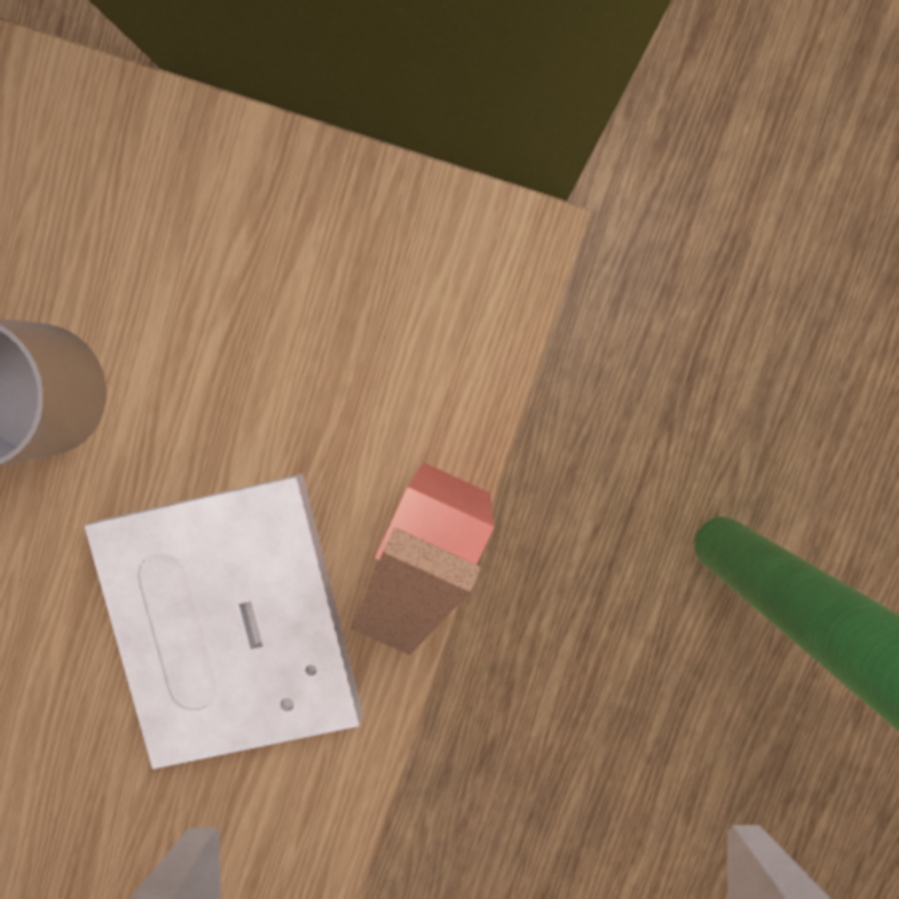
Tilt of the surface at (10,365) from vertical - 90°
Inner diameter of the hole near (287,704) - 0.4 inches
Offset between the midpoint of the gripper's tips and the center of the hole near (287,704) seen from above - 8.2 inches
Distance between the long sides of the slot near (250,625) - 0.4 inches
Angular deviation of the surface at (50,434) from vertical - 0°
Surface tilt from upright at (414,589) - 32°
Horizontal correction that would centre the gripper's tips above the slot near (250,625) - 7.4 inches
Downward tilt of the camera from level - 84°
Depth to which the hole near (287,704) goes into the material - 0.3 inches
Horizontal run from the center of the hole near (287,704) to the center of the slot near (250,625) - 2.4 inches
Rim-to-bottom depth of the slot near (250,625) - 0.5 inches
